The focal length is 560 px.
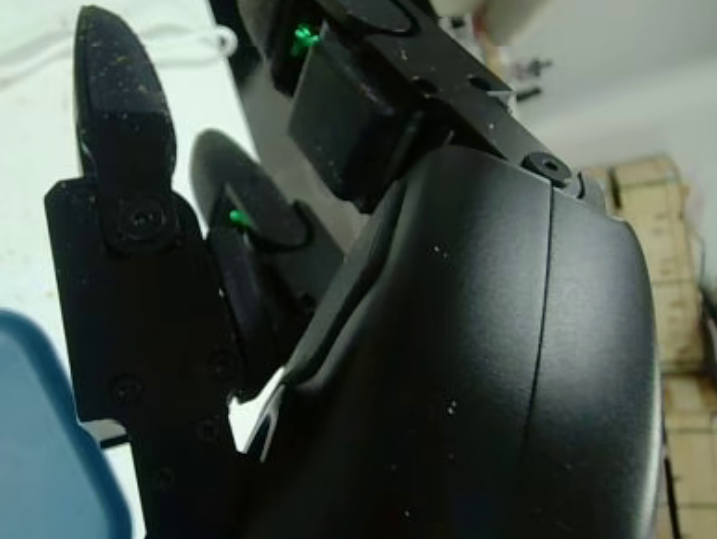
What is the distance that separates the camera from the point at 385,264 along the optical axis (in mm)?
74

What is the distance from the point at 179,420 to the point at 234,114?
0.46 meters

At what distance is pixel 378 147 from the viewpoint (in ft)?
0.32

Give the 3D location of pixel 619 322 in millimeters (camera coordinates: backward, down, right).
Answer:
(-77, 7, 32)

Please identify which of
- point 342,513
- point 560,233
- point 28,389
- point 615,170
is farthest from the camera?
point 615,170

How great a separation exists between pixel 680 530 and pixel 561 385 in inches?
115.42

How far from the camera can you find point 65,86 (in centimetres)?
30.9

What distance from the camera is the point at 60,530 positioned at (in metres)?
0.26

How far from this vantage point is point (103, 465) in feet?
0.93

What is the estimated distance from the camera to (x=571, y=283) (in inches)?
3.02

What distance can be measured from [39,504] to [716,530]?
9.304 feet

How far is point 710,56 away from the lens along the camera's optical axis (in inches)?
95.78

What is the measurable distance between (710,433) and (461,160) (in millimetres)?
2784

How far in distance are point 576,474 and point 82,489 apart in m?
0.29

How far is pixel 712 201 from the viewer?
2.46 m

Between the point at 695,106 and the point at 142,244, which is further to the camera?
the point at 695,106

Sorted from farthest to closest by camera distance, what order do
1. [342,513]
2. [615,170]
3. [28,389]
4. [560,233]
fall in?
[615,170] > [28,389] > [560,233] > [342,513]

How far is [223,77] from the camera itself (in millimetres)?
483

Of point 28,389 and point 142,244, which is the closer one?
point 142,244

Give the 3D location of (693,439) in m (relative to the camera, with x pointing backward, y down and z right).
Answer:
(-2.453, 0.673, 1.304)

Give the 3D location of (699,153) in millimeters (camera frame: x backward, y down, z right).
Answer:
(-2458, -456, 1318)

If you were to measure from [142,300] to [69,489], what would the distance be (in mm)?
254

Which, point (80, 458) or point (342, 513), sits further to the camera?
point (80, 458)
